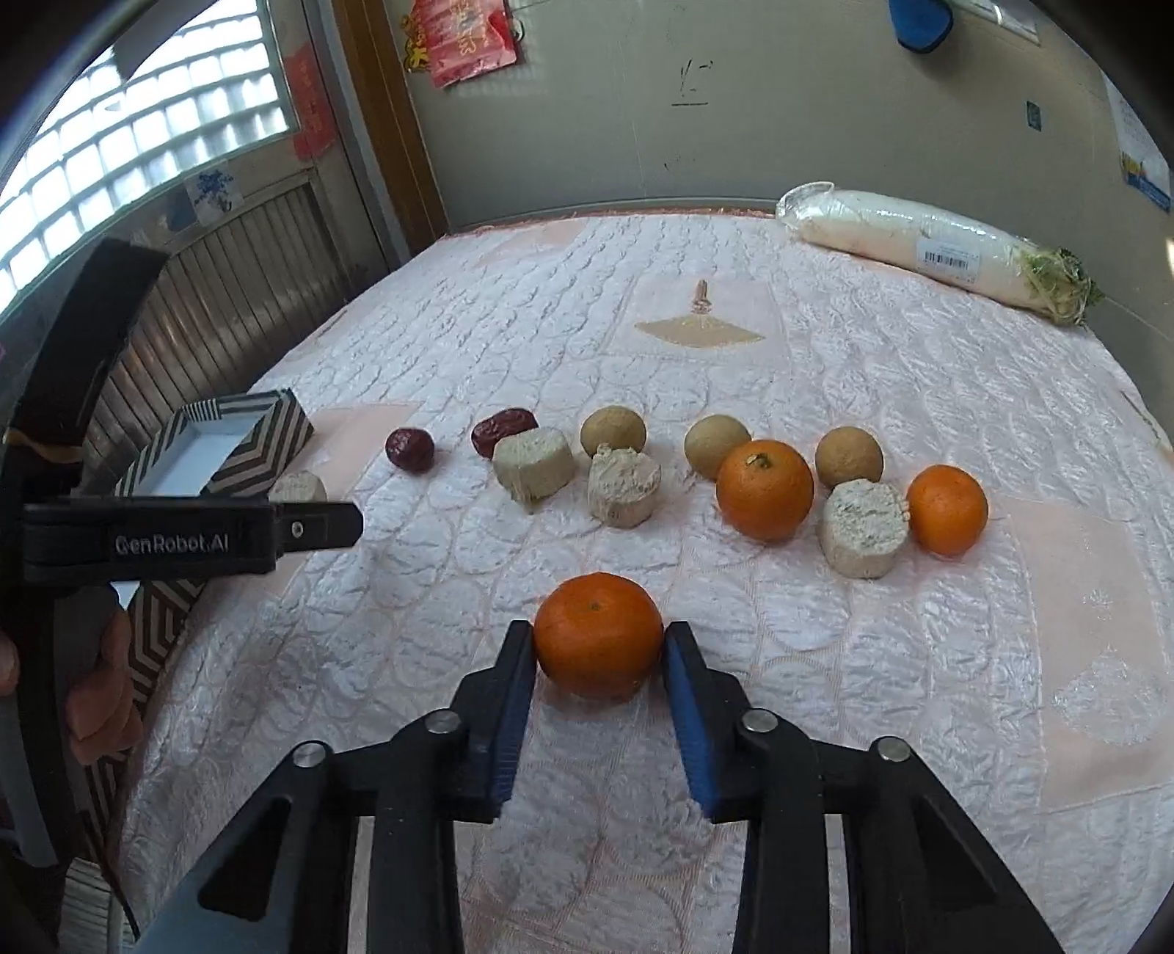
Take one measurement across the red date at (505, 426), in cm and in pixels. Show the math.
True span ≈ 2.8 cm
Endpoints: (474, 448), (528, 410)
Apparent span = √((528 - 474)² + (448 - 410)²) = 66 px
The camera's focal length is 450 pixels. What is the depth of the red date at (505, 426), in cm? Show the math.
Depth = focal length × true span / apparent span = 450 × 2.8 / 66 = 19.1 cm
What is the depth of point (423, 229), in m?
0.650
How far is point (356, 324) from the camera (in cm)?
37.9
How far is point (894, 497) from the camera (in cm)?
12.3
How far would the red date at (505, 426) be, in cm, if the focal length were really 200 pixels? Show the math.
Depth = focal length × true span / apparent span = 200 × 2.8 / 66 = 8.5 cm
